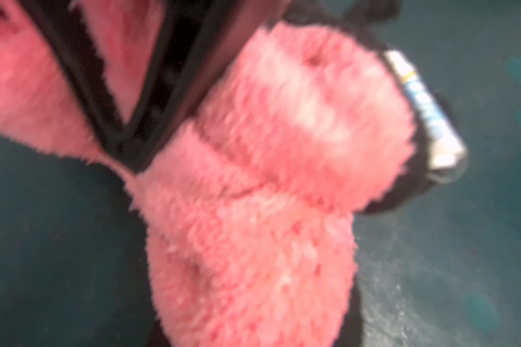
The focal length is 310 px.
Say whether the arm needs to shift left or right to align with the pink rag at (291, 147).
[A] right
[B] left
[A] right
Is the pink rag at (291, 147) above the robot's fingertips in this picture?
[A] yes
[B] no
[A] yes
